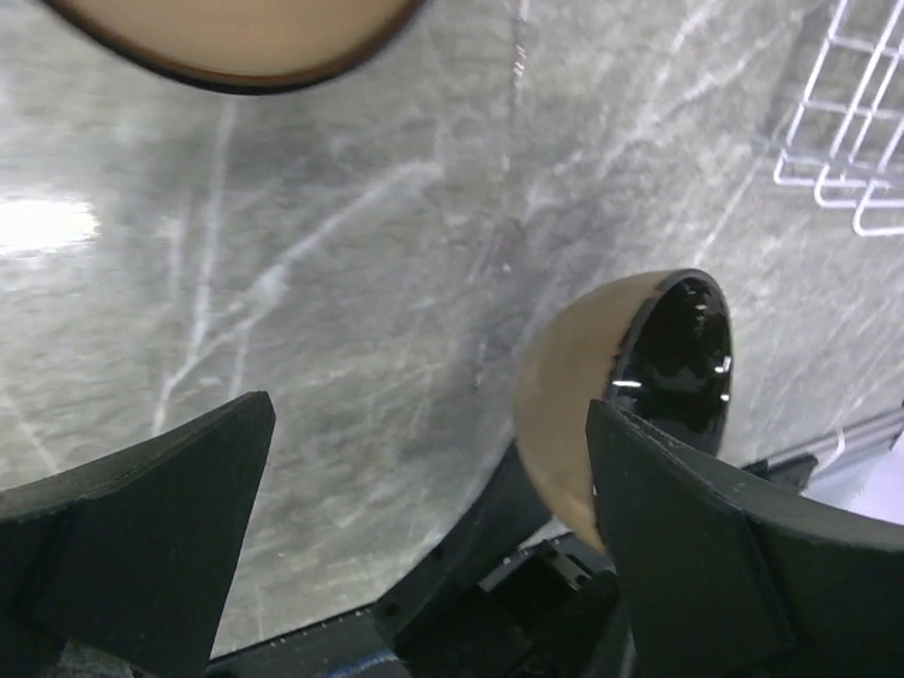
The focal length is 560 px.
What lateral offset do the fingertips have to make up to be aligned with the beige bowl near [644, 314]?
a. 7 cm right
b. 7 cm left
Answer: a. 7 cm right
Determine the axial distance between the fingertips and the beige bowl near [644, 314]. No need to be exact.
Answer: 4 cm
